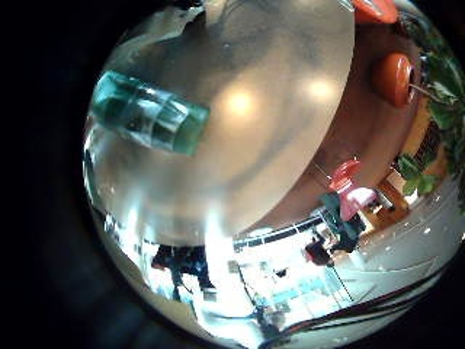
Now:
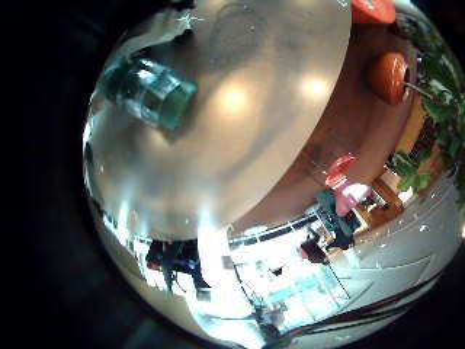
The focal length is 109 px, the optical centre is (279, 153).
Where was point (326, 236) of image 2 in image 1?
[330, 238]
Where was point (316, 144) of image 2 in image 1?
[321, 148]
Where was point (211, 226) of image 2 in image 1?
[219, 233]
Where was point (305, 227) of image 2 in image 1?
[310, 229]
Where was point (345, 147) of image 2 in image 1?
[349, 150]
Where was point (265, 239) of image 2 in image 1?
[270, 240]
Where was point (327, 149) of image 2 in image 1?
[332, 152]
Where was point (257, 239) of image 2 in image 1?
[262, 240]
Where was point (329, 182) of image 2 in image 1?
[333, 186]
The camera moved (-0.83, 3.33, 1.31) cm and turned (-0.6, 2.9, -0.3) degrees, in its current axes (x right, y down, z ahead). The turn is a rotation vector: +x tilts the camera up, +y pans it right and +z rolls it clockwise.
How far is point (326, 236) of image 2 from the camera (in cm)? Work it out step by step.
Match in image 1: (330, 238)
Lens distortion: too large to triangulate
Depth by eye ≈ 229.9 cm
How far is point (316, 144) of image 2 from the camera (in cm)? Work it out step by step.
Match in image 1: (321, 148)
Lens distortion: small
With the camera's turn undone = (321, 148) rotated by (0.6, -2.9, 0.3) degrees = (315, 147)
Parallax in y = 147 − 144 = 3 px, too small to triangulate
Depth by eye ≈ 126.7 cm
